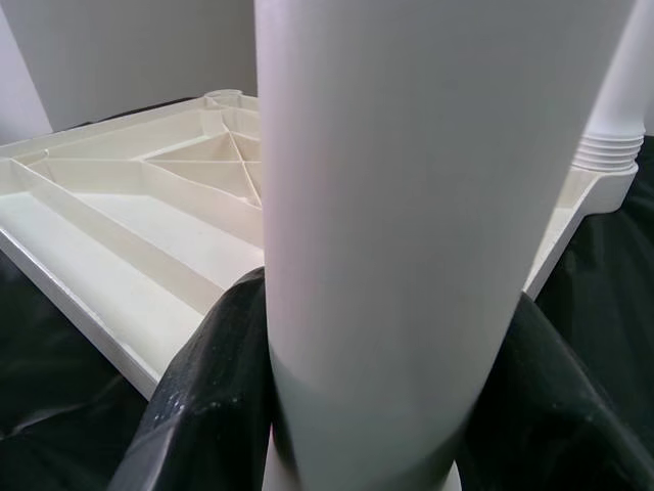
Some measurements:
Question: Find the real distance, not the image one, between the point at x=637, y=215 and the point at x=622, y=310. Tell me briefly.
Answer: 14 cm

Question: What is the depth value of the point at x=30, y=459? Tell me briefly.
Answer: Maybe 19 cm.

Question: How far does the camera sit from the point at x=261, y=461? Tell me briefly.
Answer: Somewhere near 6 cm.

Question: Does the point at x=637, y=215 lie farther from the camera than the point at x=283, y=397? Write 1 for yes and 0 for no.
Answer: 1

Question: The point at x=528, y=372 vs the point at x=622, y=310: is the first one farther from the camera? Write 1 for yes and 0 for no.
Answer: 0

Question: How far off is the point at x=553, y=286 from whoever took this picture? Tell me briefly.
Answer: I'd say 28 cm.

